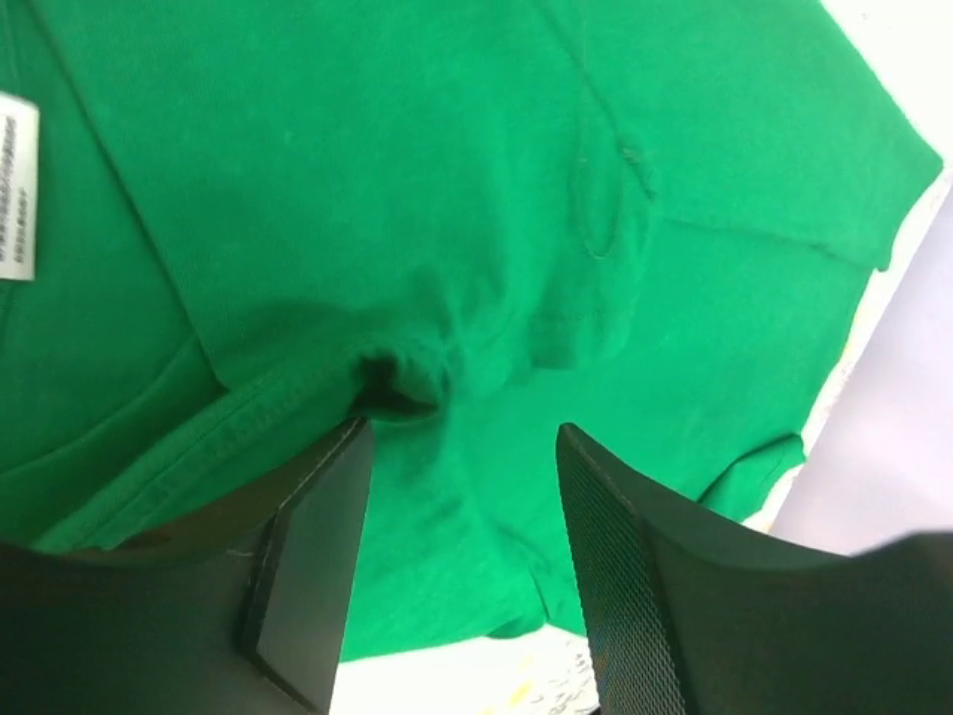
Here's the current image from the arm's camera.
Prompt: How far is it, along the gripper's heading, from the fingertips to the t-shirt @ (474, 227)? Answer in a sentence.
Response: The approach-axis offset between the TCP and the t-shirt @ (474, 227) is 58 millimetres.

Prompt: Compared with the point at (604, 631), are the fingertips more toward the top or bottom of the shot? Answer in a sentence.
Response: The fingertips are nearer the top of the shot than the point at (604, 631).

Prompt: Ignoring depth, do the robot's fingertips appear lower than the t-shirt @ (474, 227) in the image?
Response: Yes.

